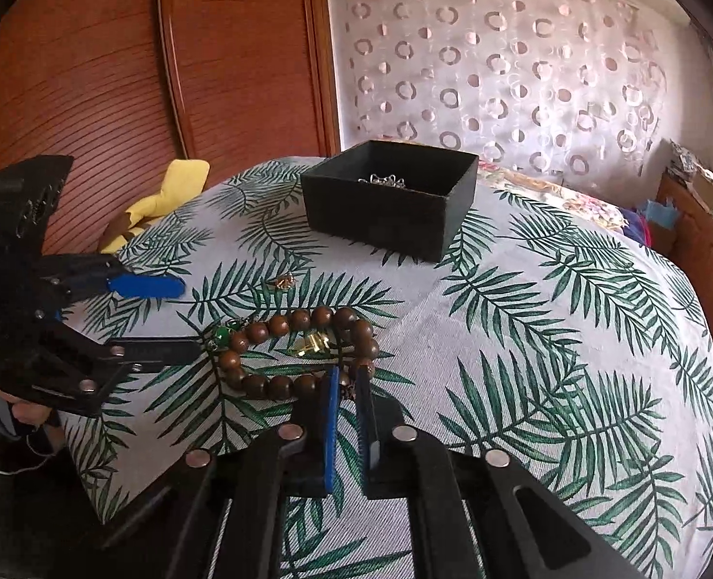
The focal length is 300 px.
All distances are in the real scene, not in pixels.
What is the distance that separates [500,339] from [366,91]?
2314 millimetres

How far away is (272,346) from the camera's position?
0.173 meters

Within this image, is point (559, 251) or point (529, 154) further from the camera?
point (529, 154)

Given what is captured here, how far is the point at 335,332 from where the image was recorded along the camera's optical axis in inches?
6.96

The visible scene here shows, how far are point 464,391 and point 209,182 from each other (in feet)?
3.339

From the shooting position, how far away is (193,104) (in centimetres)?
70.3

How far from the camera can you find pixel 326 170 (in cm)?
26.3

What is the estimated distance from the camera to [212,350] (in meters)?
0.174

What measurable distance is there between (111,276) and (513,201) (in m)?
0.397

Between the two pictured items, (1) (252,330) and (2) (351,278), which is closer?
(1) (252,330)

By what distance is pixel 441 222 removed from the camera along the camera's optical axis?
19.7 cm

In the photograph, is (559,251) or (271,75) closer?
(559,251)

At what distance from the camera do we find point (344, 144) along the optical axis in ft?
7.470

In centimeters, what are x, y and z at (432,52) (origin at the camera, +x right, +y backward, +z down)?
(52.3, -148.0, -159.6)

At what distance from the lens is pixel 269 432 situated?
76mm

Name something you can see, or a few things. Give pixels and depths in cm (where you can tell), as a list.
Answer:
- yellow plush toy [165, 193]: 53.7 cm
- wooden wardrobe [107, 73]
- black open box [392, 198]: 20.6 cm
- cloth [541, 338]: 16.2 cm
- brown wooden bead bracelet [300, 352]

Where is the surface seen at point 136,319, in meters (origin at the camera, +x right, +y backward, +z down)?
(-0.185, -0.200, 0.023)

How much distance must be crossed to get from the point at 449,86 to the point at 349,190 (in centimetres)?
199.1
